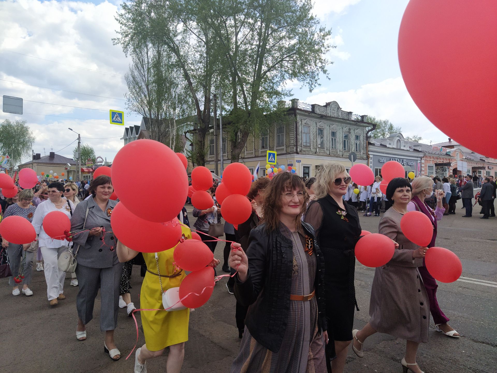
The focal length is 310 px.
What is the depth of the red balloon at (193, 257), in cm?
188.5
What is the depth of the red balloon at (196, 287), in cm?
195.8
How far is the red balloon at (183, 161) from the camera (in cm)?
388.7
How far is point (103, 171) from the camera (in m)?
4.453
